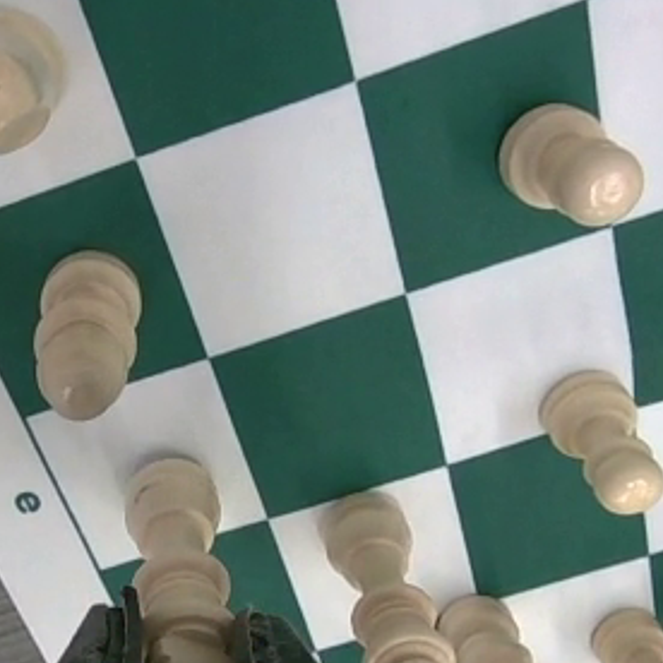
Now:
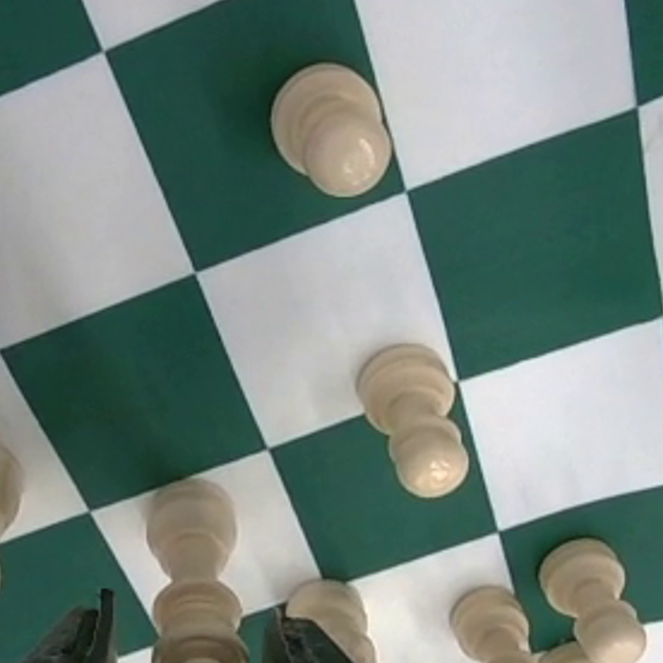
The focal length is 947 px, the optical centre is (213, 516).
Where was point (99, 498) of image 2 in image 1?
[279, 506]
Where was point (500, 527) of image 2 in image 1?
[651, 550]
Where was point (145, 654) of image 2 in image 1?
hidden
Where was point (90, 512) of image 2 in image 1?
[268, 520]
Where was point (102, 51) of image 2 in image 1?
[354, 81]
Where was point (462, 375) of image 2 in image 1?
[639, 403]
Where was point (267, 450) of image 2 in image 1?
[446, 466]
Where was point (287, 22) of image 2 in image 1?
[528, 63]
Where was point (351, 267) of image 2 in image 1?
[552, 295]
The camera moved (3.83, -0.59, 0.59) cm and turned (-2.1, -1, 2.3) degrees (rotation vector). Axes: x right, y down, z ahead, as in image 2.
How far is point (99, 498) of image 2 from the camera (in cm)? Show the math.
Same point in image 1: (279, 506)
Lens distortion: small
Corrected for the turn = (279, 506) rotated by (2.1, 1, -2.3) degrees = (295, 468)
Disparity in x = 295 - 99 = 196 px
Pixels from centre = 295 - 213 = 82 px
Depth = (focal length * move right - pixels from centre * move ahead) / disparity = (947 * 3.83 - 82 * 0.59) / 196 = (3627.01 - 48.38) / 196 = 3578.63 / 196 = 18.3 cm
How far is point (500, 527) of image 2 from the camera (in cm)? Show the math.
Same point in image 1: (651, 550)
Lens distortion: small
Corrected for the turn = (651, 550) rotated by (2.1, 1, -2.3) degrees = (671, 497)
Disparity in x = 671 - 500 = 171 px
Pixels from centre = 671 - 213 = 458 px
Depth = (focal length * move right - pixels from centre * move ahead) / disparity = (947 * 3.83 - 458 * 0.59) / 171 = (3627.01 - 270.22) / 171 = 3356.79 / 171 = 19.6 cm
